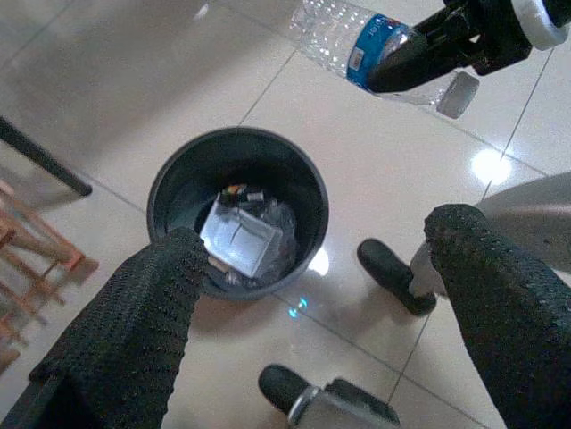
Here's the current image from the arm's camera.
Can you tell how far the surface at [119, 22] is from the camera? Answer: It's about 84.1 cm away.
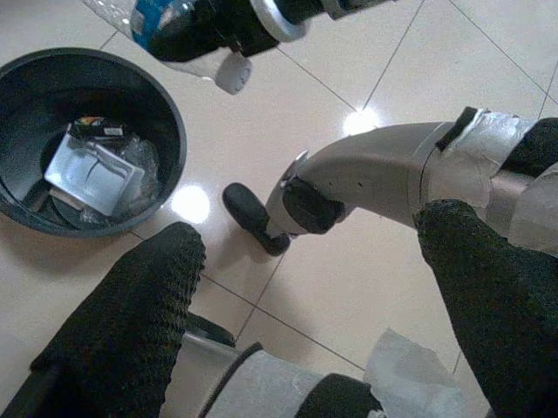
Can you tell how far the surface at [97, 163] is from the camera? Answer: It's about 57.7 cm away.
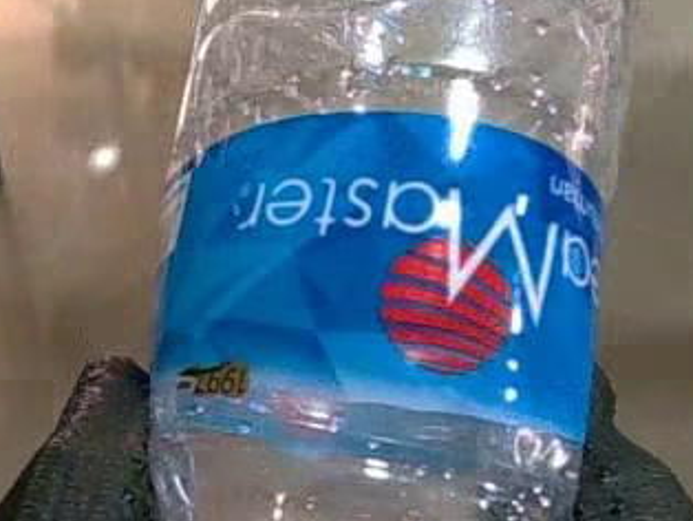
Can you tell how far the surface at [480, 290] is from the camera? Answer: It's about 7.0 cm away.
